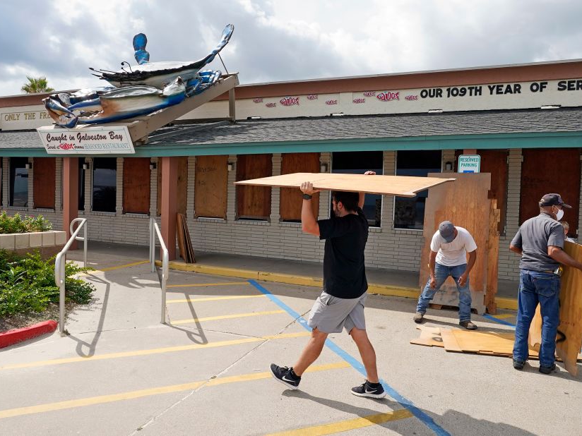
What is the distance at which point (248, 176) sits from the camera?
11302 millimetres

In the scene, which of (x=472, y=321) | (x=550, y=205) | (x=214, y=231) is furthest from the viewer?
(x=214, y=231)

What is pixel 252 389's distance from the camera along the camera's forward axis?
13.6ft

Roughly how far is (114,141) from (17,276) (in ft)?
14.5

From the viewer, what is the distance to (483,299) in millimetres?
6908

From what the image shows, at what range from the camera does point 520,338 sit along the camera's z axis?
4.73 m

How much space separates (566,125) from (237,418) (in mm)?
6920

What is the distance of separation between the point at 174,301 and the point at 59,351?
7.54 feet

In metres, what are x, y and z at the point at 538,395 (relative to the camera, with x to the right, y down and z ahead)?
(2.24, 1.61, 4.13)

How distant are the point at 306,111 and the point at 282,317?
7.49m

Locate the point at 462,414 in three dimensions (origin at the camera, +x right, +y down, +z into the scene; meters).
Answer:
(1.41, 1.61, 3.75)

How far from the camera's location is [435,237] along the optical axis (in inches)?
242

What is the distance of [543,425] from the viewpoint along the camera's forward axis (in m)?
3.58

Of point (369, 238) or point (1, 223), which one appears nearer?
point (1, 223)

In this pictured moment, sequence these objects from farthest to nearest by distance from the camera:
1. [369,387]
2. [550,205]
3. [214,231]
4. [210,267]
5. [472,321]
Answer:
[214,231]
[210,267]
[472,321]
[550,205]
[369,387]

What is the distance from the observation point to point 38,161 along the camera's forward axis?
14169 mm

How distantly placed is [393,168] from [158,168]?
20.8ft

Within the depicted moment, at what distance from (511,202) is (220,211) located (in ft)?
21.7

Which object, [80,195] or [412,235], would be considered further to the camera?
[80,195]

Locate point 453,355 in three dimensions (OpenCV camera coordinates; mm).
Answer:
(1821, 1536, 5112)

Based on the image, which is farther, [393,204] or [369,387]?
[393,204]

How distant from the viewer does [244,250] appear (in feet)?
37.1

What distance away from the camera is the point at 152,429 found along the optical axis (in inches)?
136
